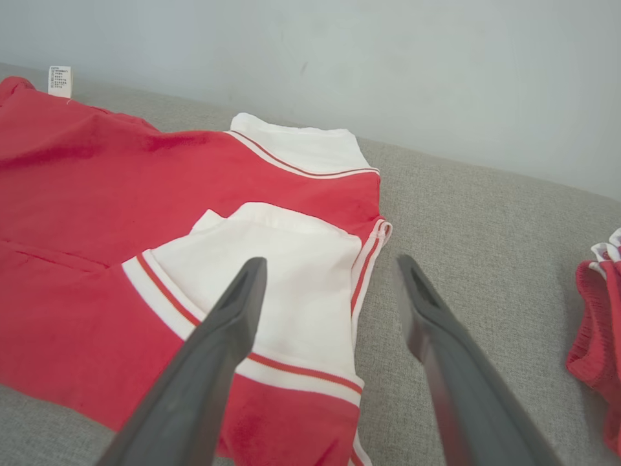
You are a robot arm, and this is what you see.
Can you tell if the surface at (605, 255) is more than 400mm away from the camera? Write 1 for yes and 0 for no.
0
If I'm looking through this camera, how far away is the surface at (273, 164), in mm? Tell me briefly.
Maybe 282mm.
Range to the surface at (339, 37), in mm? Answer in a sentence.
I'd estimate 415mm.
